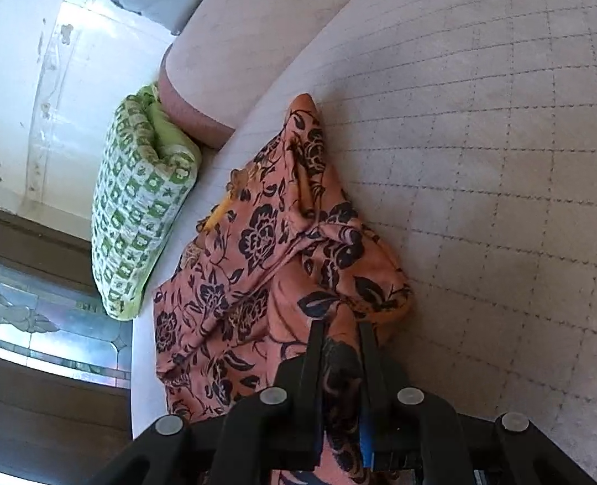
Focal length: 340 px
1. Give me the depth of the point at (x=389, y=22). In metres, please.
0.348
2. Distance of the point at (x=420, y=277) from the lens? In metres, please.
0.219
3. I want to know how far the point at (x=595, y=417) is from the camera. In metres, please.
0.099
